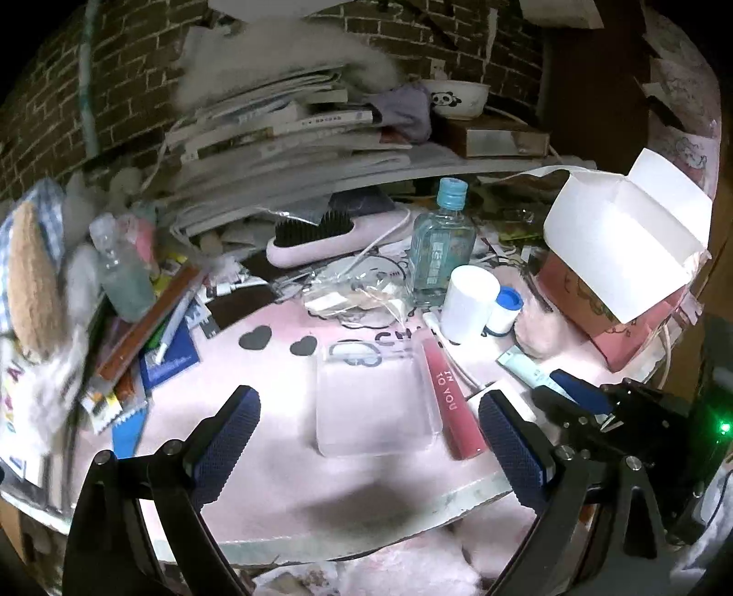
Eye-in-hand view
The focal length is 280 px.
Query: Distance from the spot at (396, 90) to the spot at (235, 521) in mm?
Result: approx. 490 millimeters
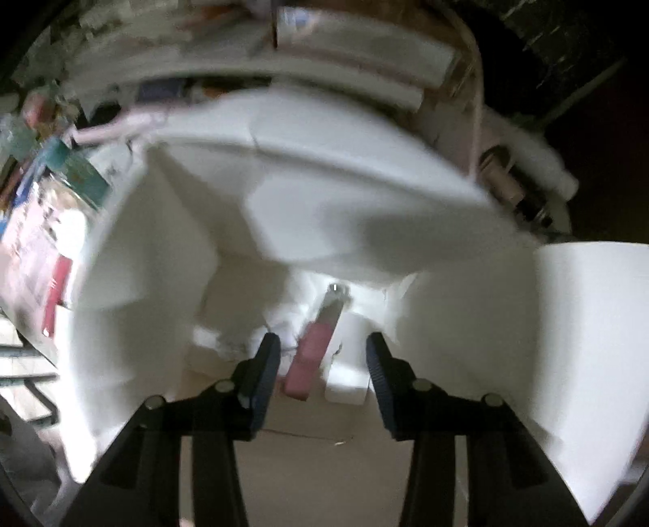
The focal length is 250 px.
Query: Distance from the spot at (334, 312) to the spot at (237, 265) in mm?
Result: approx. 90 millimeters
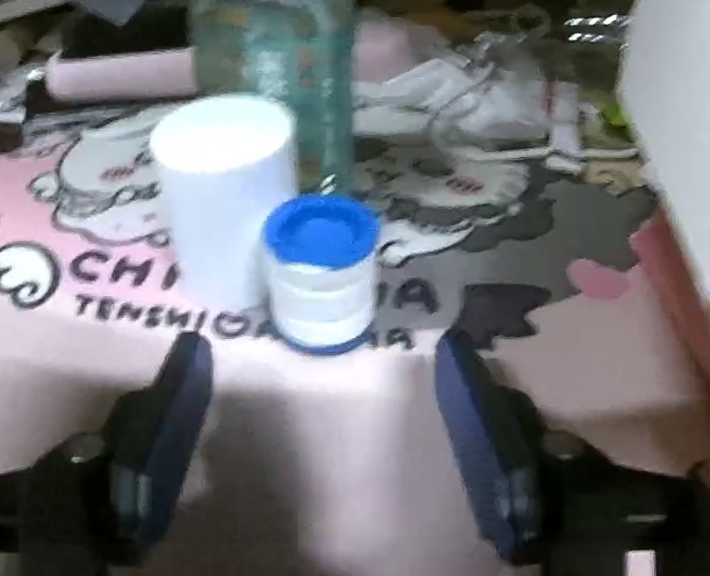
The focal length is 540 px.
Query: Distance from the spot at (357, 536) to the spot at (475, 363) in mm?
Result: approx. 48 millimeters
